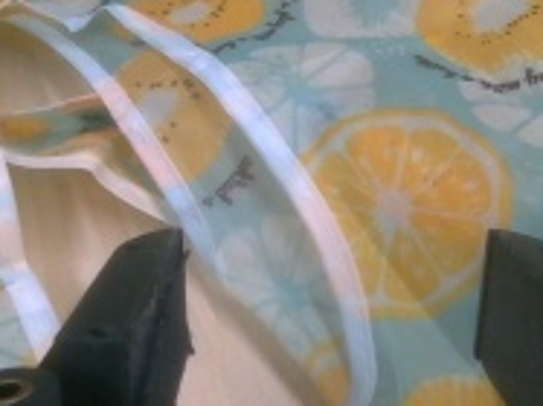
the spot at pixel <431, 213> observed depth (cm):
15.8
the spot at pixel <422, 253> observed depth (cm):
15.4
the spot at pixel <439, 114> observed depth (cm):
17.0
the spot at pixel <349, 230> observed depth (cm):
15.6
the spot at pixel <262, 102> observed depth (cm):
17.4
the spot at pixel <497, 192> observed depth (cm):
15.9
